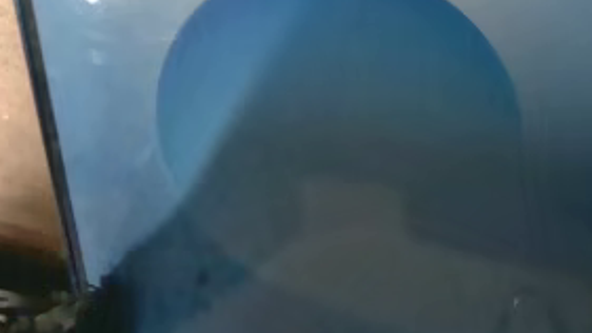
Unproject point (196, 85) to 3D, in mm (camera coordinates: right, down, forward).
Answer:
(-11, -9, 77)

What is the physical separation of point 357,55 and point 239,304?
3.8cm

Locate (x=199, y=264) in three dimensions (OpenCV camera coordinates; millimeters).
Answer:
(-12, 12, 89)

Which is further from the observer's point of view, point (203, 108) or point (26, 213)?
point (26, 213)

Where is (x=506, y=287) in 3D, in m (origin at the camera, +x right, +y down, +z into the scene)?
(0.026, 0.015, 0.082)

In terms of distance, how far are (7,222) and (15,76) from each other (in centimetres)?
16.9

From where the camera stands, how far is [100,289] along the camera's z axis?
0.307 ft

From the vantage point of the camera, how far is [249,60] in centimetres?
7.4

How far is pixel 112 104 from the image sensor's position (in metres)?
0.08

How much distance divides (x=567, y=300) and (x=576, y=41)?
33 millimetres

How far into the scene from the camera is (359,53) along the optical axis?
7.1 centimetres

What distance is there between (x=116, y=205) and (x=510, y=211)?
47 millimetres

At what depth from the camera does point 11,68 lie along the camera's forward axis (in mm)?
343

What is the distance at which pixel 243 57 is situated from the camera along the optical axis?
74 mm

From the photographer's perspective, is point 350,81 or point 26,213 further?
point 26,213

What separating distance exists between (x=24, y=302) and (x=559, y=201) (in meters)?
0.52

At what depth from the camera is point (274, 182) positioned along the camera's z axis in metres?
0.08

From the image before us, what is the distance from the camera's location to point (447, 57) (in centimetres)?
6.9

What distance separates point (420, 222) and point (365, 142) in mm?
12

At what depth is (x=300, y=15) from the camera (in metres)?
0.07
